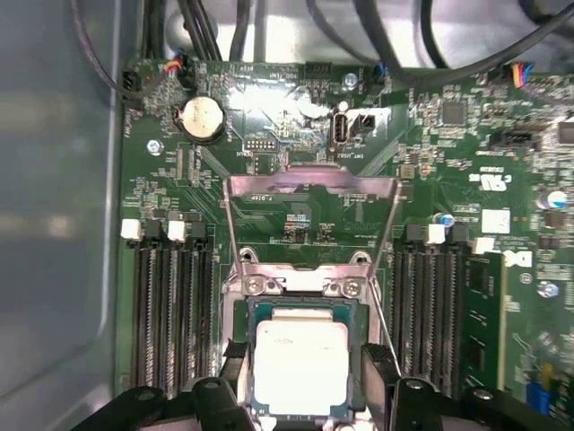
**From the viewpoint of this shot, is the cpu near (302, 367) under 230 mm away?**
yes

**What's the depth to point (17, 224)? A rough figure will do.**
approximately 112 mm

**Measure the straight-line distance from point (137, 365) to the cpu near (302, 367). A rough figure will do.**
approximately 80 mm

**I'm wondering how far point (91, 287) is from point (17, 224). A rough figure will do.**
approximately 53 mm

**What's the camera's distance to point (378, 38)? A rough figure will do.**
approximately 135 mm

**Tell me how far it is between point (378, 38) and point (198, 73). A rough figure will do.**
approximately 89 mm

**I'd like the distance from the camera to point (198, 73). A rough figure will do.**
approximately 176 mm

